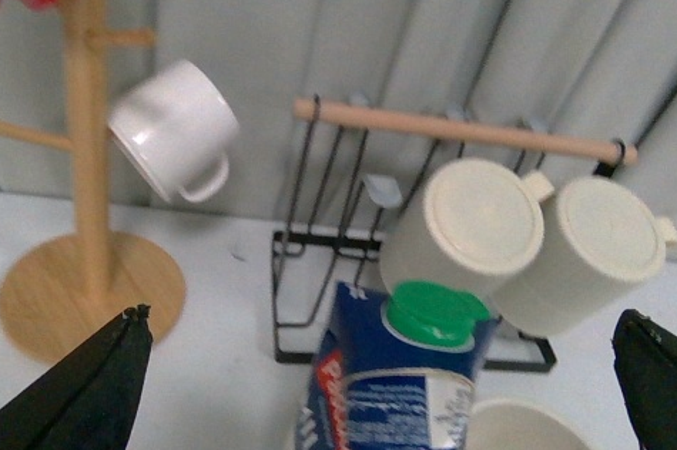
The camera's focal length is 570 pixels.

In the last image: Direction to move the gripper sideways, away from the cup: right.
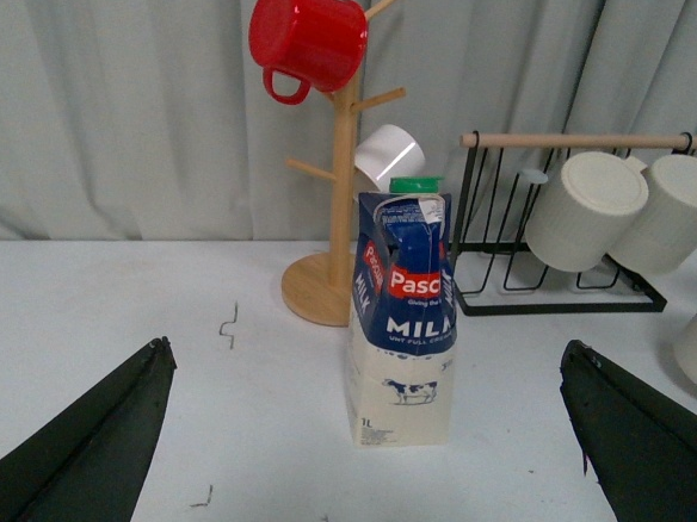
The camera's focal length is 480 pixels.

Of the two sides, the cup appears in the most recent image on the right.
